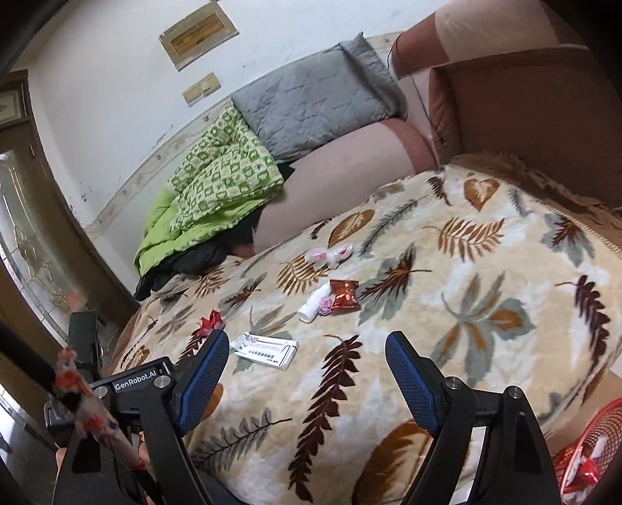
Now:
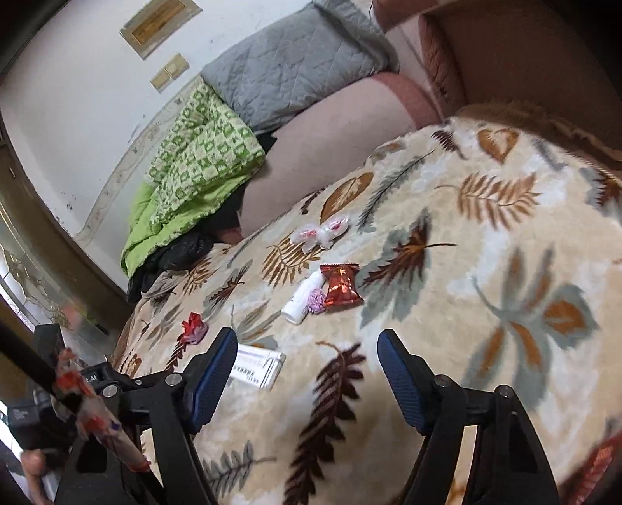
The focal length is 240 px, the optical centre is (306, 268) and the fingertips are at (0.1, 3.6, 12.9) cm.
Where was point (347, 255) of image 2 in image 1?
[350, 274]
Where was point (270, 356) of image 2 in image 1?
[287, 343]
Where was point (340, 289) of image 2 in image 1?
[344, 297]
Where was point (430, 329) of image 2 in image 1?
[408, 325]
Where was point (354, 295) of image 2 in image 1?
[355, 302]
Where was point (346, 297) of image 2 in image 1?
[349, 303]
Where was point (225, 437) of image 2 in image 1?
[245, 407]
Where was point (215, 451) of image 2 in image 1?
[234, 419]
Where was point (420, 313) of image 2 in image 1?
[402, 315]
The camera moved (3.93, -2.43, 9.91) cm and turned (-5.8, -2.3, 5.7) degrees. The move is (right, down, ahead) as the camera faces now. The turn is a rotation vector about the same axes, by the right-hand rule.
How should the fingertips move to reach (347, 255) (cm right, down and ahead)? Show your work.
Match in image 1: (350, 274)
Lens distortion: too large to triangulate
Estimated depth ≈ 35.3 cm
Right of the camera = (x − centre x) × depth ÷ focal length = (347 − 306) × 35.3 ÷ 240 = 6.0 cm
Down from the camera = (y − centre y) × depth ÷ focal length = (255 − 268) × 35.3 ÷ 240 = -1.9 cm
From the fingertips = (right, down, depth) − fingertips = (6.0, -1.9, 35.3) − (0.1, 3.6, 12.9) = (5.9, -5.5, 22.4) cm
If I closed now, would that point be between the fingertips? no
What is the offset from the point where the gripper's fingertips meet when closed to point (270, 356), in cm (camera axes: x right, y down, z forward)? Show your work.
Match in image 1: (287, 343)
Lens distortion: small
With the camera's turn undone = (287, 343) rotated by (5.8, 2.3, -5.7) degrees = (303, 318)
Shift in y = 318 − 356 = -38 px
Pixels from centre = 318 − 268 = 50 px
Depth = (focal length × move down − pixels from centre × move ahead) ÷ shift = (240 × (-2.43) − 50 × 9.91) ÷ (-38) = (-583.2 − 495.5) ÷ (-38) = -1078.7 ÷ (-38) = 28.4 cm
Right of the camera ≈ -4.6 cm
Down from the camera ≈ 11.0 cm
From the fingertips = (right, down, depth) − fingertips = (-4.6, 11.0, 28.4) − (0.1, 3.6, 12.9) = (-4.7, 7.4, 15.5) cm
If I closed now, would that point be between the fingertips? no
